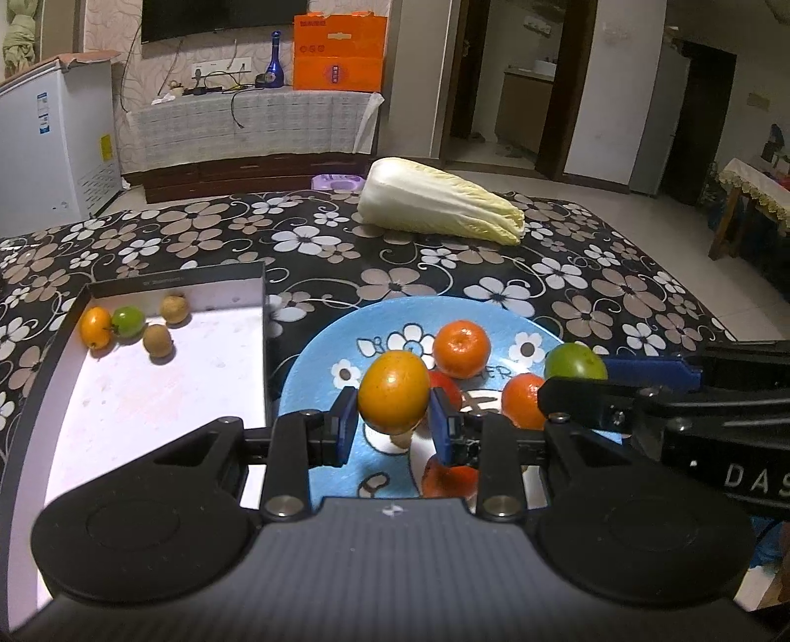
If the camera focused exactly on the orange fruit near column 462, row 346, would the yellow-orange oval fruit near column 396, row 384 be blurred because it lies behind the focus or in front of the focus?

in front of the focus

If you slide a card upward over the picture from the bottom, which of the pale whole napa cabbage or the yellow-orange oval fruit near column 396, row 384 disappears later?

the pale whole napa cabbage

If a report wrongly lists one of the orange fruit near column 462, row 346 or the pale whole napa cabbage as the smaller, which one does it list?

the pale whole napa cabbage

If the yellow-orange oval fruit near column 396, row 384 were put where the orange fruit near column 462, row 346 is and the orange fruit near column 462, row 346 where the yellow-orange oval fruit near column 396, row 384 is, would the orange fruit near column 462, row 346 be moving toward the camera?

yes

